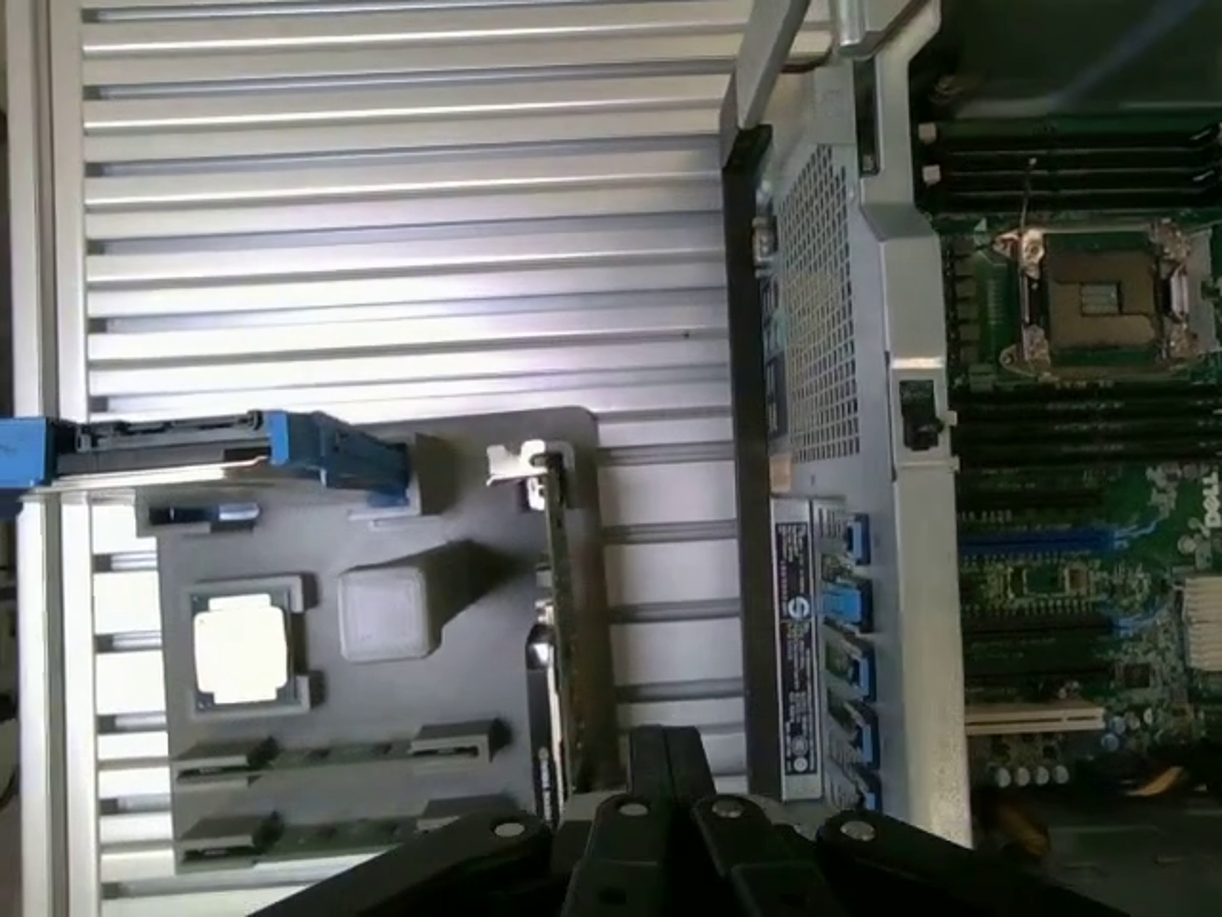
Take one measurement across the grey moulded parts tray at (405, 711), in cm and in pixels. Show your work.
True size ≈ 21.5 cm
Opposite edges: (164, 655), (606, 621)
Apparent size = √((606 − 164)² + (655 − 621)²) = 443 px
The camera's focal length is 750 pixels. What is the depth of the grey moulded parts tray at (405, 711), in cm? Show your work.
Distance from the camera = focal length × true size / apparent size = 750 × 21.5 / 443 = 36.4 cm
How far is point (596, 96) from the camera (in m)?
0.386
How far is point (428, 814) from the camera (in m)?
0.341
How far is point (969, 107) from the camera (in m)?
0.355
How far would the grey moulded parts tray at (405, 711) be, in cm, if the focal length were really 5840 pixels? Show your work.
Distance from the camera = focal length × true size / apparent size = 5840 × 21.5 / 443 = 283.4 cm
